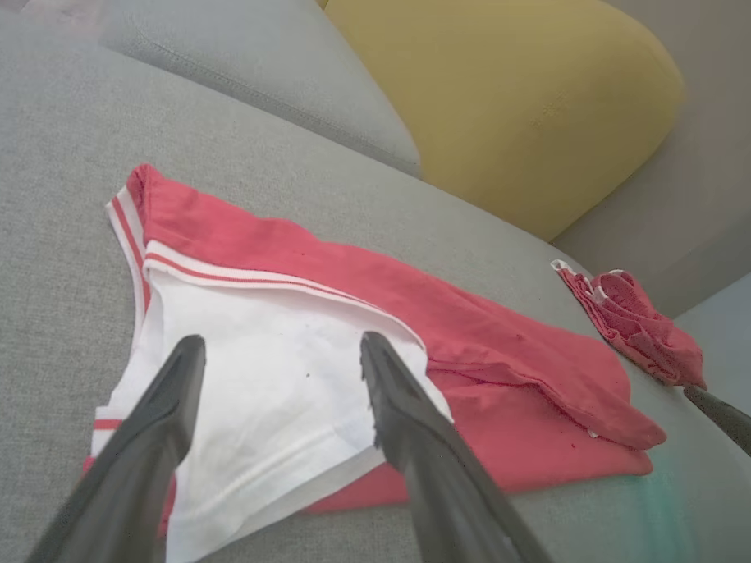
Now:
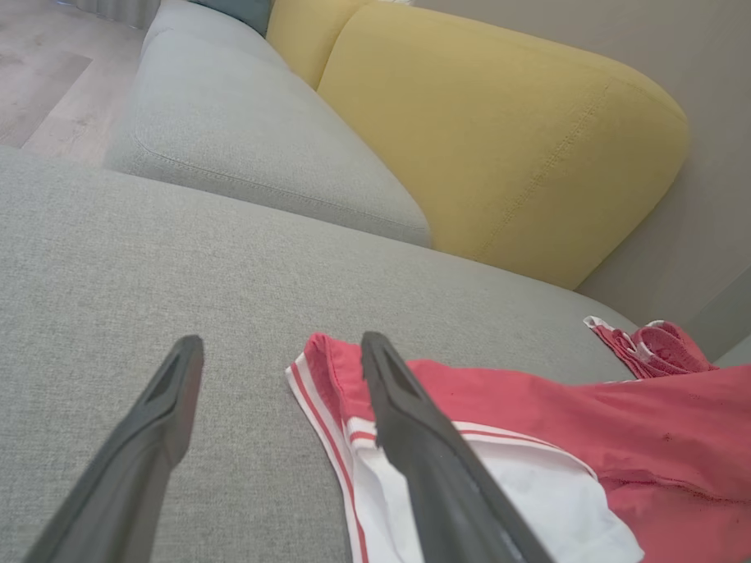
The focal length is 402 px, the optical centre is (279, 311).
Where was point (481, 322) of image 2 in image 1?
[458, 244]
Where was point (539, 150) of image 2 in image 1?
[539, 96]
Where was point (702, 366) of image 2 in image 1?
[648, 312]
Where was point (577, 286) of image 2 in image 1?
[550, 240]
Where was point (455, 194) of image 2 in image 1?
[451, 133]
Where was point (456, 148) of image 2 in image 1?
[459, 86]
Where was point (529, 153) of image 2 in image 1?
[529, 97]
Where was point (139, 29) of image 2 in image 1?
out of view
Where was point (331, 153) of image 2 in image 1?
[334, 73]
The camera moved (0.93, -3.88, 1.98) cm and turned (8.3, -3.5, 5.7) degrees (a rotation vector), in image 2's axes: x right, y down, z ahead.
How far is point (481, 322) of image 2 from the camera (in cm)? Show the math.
Match in image 1: (458, 244)
Lens distortion: small
Corrected for the turn = (458, 244) rotated by (-8.3, 3.5, -5.7) degrees = (480, 283)
Shift in y = 283 - 322 = -39 px
Pixels from centre = 283 - 311 = -28 px
Depth = (focal length * move down - pixels from centre * move ahead) / shift = (402 * (-3.88) - (-28) * 1.98) / (-39) = (-1559.76 - (-55.44)) / (-39) = -1504.32 / (-39) = 38.6 cm
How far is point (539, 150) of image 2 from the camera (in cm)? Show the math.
Match in image 1: (539, 96)
Lens distortion: too large to triangulate
Depth by eye: about 62.3 cm
